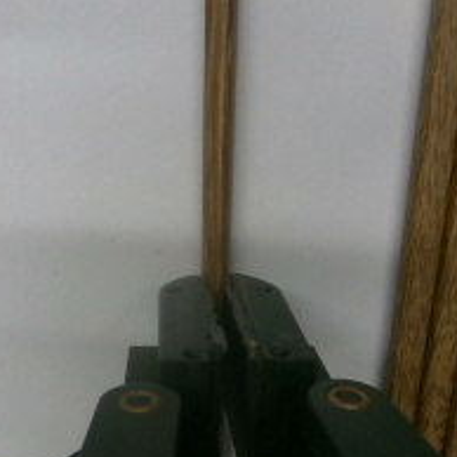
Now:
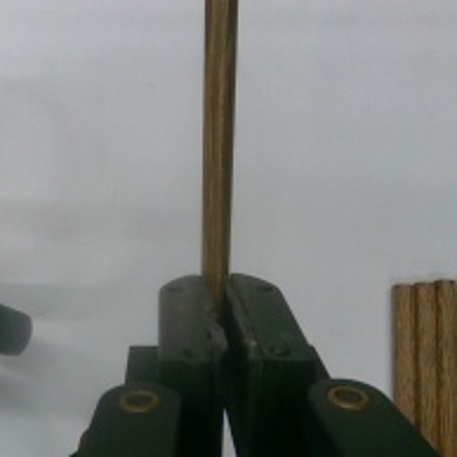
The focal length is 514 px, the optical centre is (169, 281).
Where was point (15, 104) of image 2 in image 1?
out of view
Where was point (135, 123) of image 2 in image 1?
out of view
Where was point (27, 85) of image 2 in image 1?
out of view
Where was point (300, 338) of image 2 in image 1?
on the gripper
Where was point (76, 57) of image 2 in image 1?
out of view
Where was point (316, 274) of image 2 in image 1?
out of view
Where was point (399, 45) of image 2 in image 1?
out of view
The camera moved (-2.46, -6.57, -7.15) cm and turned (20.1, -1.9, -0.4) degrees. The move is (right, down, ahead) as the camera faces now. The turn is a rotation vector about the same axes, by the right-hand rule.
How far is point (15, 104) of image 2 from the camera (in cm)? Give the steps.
Same point in image 1: out of view, so can't triangulate
Depth by eye ≈ 22.3 cm
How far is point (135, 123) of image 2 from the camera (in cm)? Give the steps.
Same point in image 1: out of view, so can't triangulate
Depth by eye ≈ 21.5 cm
